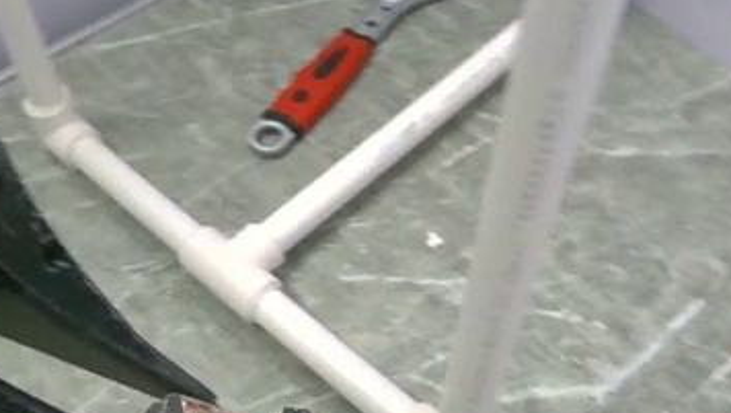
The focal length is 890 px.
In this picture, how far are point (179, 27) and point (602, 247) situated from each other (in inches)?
15.01

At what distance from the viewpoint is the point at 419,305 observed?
581 mm

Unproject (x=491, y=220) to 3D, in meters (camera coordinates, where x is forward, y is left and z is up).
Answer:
(0.312, -0.042, -0.006)

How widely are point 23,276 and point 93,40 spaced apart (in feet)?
1.882

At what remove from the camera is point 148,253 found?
607 millimetres

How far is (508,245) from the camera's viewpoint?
317mm

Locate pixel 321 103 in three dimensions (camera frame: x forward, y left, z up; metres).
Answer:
(0.674, 0.035, 0.074)

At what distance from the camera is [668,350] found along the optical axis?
56.1 cm

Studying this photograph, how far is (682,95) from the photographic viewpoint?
0.691 m

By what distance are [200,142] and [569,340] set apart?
30.1 centimetres

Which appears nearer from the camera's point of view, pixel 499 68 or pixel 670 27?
pixel 499 68

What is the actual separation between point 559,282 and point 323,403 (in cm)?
17.5

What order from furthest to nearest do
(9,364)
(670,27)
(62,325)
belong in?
1. (670,27)
2. (9,364)
3. (62,325)

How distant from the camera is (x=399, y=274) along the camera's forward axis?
596 millimetres

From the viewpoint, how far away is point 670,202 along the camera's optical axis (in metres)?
0.632

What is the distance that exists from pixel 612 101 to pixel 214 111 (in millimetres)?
295

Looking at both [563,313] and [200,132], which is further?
[200,132]

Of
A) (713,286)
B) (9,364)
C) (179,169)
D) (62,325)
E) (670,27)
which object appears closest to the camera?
(62,325)

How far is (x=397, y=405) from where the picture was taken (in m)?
0.506

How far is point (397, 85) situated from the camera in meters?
0.701

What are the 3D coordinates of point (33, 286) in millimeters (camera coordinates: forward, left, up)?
(210, 81, -19)

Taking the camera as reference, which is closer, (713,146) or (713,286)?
(713,286)

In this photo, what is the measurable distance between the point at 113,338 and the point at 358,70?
19.43 inches
